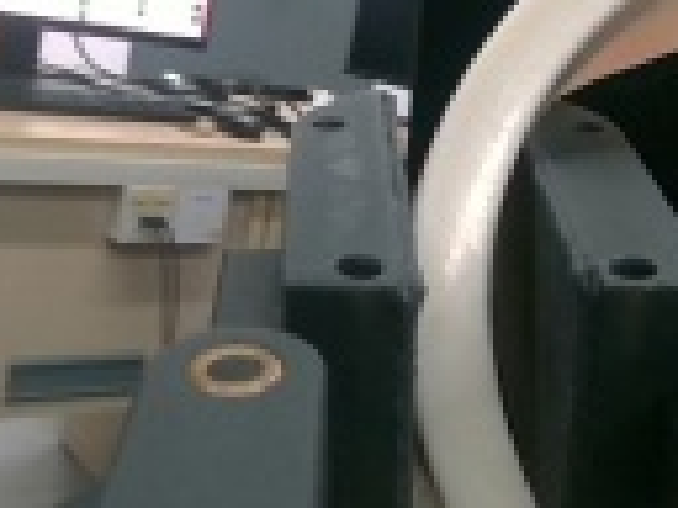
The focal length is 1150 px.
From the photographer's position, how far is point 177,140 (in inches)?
64.76

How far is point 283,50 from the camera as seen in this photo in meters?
5.018

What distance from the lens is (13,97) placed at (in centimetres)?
168.7

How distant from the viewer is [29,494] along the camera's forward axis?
2.043 metres

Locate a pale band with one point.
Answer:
(479, 367)

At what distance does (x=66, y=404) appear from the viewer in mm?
1645

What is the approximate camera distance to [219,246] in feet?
5.557

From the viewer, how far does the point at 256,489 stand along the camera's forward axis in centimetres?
6.3

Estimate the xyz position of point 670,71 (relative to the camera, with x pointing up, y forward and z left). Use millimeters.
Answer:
(250, 1554, -451)

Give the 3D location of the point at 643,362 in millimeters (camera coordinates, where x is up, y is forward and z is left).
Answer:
(-7, 78, -20)

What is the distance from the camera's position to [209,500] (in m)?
0.062

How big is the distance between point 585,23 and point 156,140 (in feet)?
5.117
